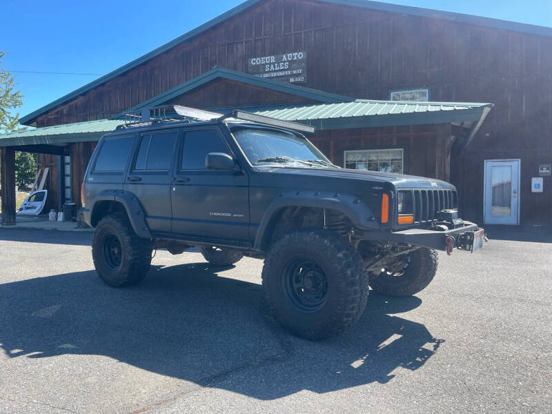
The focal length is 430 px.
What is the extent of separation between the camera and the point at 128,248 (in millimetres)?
5605

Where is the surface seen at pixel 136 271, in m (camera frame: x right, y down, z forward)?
(-1.84, 0.85, 5.71)

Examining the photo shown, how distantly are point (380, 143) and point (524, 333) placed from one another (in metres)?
9.20

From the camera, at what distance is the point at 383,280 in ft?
18.0

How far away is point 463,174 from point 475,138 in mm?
1303

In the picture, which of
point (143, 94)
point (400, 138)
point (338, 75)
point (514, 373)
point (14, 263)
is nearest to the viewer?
point (514, 373)

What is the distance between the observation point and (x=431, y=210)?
438cm

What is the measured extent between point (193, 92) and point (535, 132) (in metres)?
11.4

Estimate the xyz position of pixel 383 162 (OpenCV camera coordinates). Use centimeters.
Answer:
(321, -132, 1285)

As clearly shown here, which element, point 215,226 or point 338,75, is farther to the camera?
point 338,75

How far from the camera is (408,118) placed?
32.3 ft

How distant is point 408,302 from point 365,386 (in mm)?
2353

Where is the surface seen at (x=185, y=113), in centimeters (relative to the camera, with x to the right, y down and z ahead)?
(-118, -122, 564)

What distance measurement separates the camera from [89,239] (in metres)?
11.5

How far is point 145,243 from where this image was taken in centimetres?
575

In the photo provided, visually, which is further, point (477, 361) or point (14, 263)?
point (14, 263)

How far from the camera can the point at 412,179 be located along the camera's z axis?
4.22m

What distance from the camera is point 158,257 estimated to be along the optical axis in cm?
862

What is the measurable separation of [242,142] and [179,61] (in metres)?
15.7

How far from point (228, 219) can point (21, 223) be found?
585 inches

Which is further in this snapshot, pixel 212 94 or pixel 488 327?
pixel 212 94

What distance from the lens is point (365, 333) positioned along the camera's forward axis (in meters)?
4.18

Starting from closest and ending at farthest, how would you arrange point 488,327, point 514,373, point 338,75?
point 514,373 → point 488,327 → point 338,75
